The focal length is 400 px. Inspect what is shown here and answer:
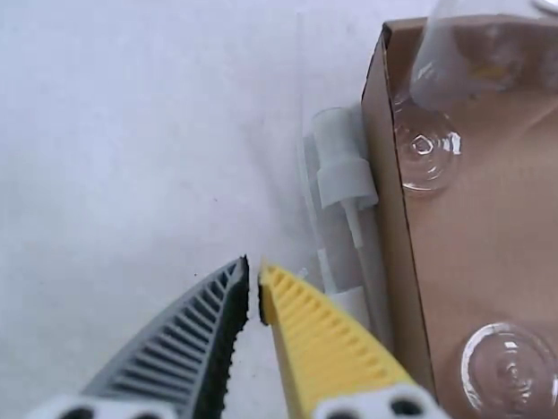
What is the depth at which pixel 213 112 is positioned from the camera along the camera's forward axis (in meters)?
0.190

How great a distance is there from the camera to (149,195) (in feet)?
0.589

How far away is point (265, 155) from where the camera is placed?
183 mm

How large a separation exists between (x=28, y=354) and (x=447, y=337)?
167 millimetres

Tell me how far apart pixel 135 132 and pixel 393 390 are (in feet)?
0.517

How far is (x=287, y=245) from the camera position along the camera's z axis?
0.172 meters

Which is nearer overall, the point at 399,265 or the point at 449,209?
the point at 399,265

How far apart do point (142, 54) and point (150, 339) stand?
155mm

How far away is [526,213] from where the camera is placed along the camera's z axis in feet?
0.565

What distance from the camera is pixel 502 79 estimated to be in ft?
0.583

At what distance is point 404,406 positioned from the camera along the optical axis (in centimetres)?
7.4

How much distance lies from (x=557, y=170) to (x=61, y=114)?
226 millimetres

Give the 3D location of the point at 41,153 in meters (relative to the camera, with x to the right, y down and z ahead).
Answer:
(-0.108, -0.026, 0.186)

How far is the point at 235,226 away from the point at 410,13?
0.449ft

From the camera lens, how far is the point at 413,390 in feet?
0.251

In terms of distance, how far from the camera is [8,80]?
197 mm

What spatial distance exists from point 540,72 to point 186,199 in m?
0.164

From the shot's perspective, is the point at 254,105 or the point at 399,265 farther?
the point at 254,105

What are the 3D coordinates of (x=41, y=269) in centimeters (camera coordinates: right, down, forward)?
(-10.0, 2.5, 17.2)

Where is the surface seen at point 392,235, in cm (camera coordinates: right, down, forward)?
(4.1, 0.9, 14.6)
